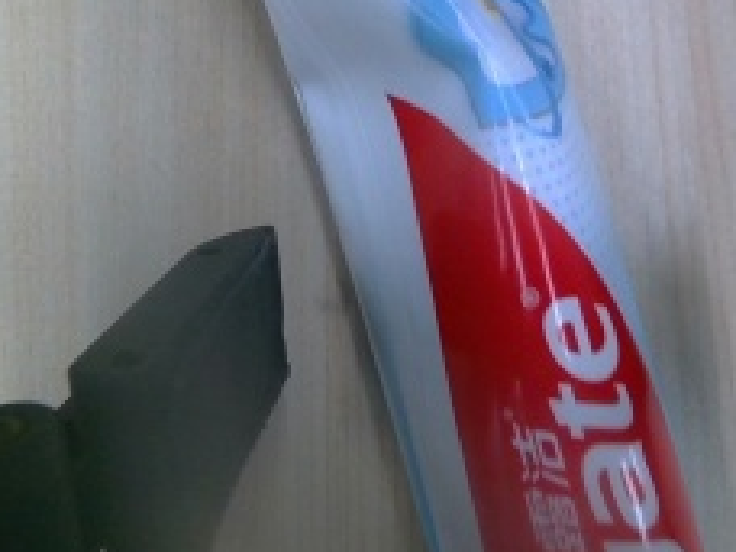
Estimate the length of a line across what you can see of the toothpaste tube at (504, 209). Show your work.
True size ~ 3.7 cm
Opposite edges: (351, 259), (597, 180)
Size in pixels = sqrt((597 - 351)**2 + (259 - 180)**2) = 258 px
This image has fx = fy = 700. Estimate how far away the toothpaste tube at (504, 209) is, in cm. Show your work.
Distance = focal length * true size / size in pixels = 700 * 3.7 / 258 = 10.0 cm
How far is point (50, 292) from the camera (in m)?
0.12
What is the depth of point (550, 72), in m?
0.10
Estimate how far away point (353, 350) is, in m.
0.12
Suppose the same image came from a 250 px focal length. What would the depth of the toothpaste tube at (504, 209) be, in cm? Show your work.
Distance = focal length * true size / size in pixels = 250 * 3.7 / 258 = 3.6 cm
